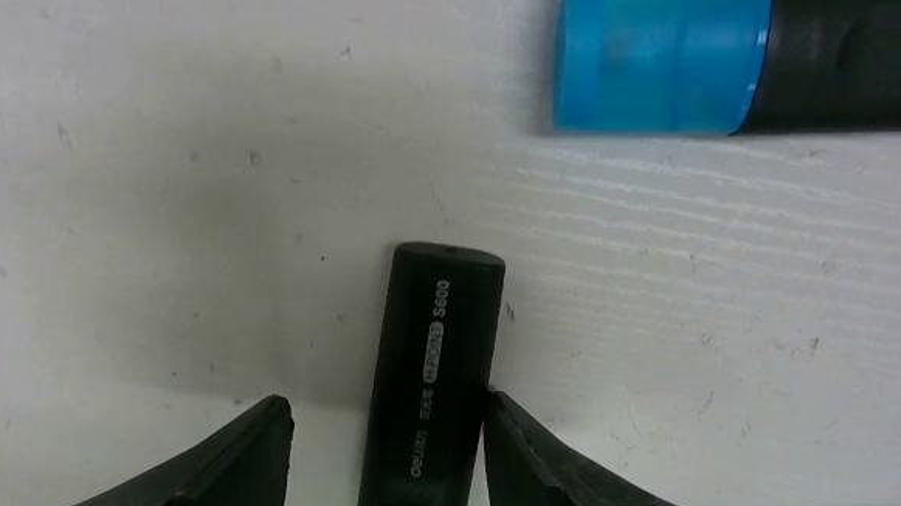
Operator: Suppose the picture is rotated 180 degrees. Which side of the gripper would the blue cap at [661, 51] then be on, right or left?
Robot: left
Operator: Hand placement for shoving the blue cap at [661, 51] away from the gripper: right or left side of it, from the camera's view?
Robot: left
